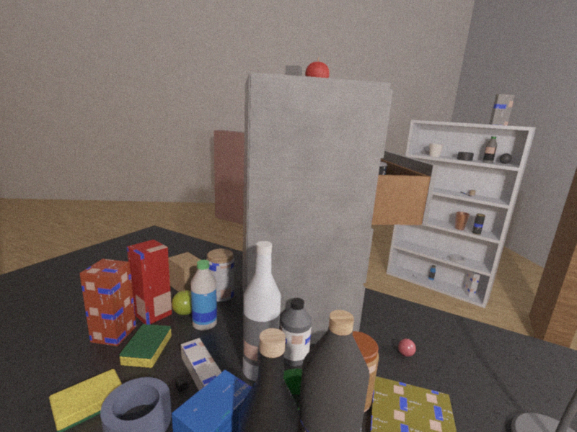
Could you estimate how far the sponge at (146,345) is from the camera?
74.8 cm.
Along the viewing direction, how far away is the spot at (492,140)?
203.9 cm.
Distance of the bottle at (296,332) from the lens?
72.5 cm.
